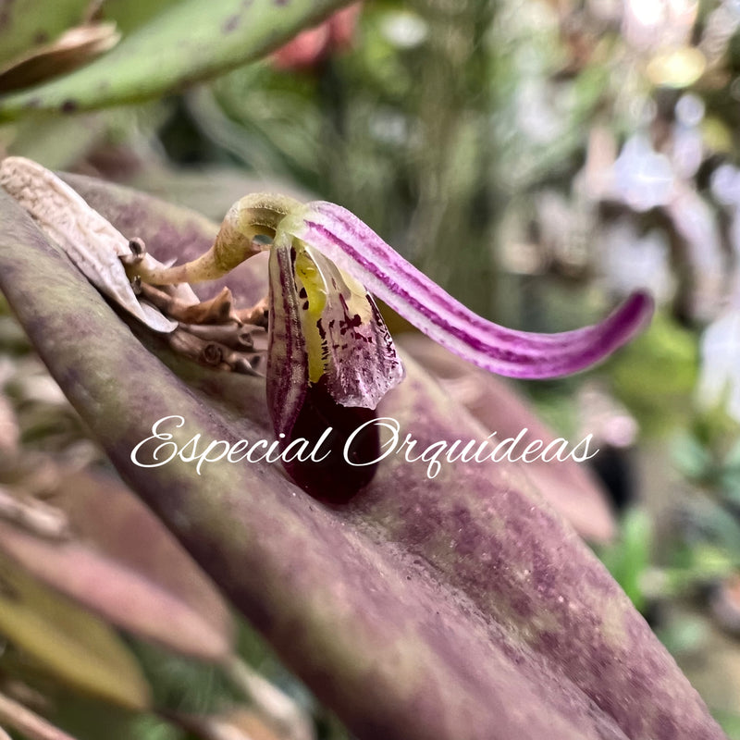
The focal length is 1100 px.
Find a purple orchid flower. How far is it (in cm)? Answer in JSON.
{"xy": [355, 335], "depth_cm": 4.4}
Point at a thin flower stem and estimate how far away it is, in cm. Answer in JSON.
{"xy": [228, 241], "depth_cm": 4.3}
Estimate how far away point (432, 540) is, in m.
0.04
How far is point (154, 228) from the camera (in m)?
0.05
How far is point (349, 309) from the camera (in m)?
0.04
